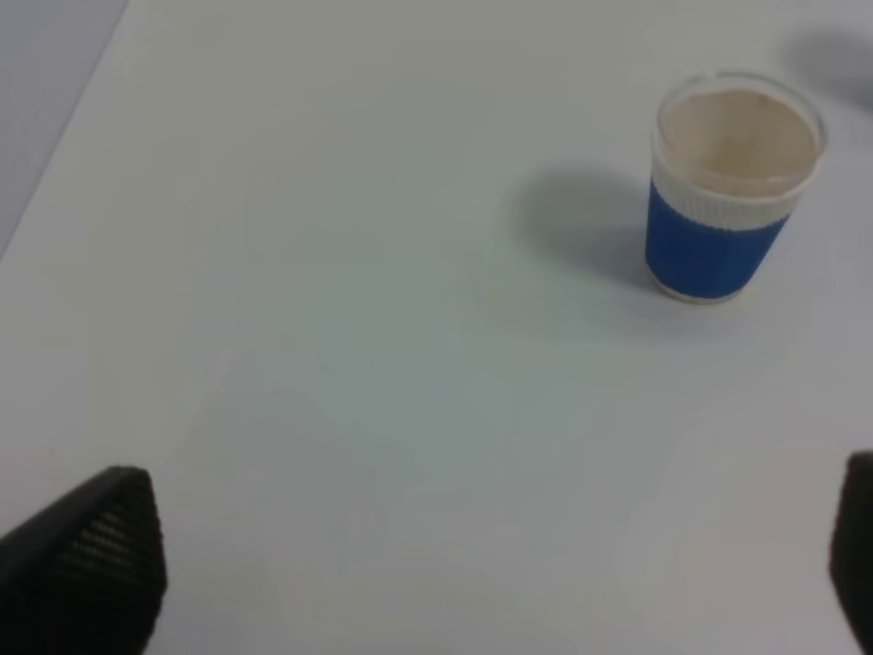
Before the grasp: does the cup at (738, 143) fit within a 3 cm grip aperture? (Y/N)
N
